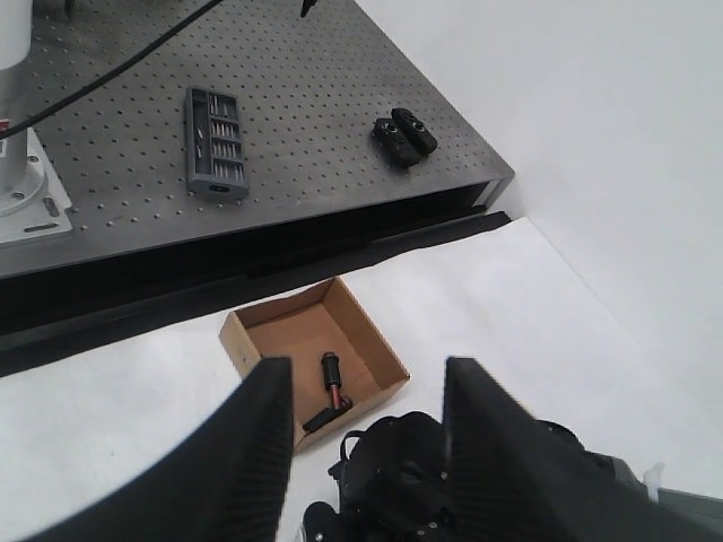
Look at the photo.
Prompt: The perforated metal breadboard near (295, 125) is how far from the camera (mm)?
Response: 797 millimeters.

Prompt: Nearer to camera: the surface at (264, 447), or the bit case near (212, 140)?
Response: The surface at (264, 447).

Prompt: Tell me the distance between the camera and the surface at (490, 198). I need it in mm.
Response: 1007 millimeters.

Prompt: What distance is the surface at (608, 386) from the camera at (mm)?
Response: 797 millimeters.

Prompt: Check whether the distance from the camera to the surface at (238, 309) exceeds 400 millimeters.
Response: Yes.

Prompt: Can you see whether the surface at (142, 141) or the surface at (419, 19) is farther from the camera?
Response: The surface at (419, 19).

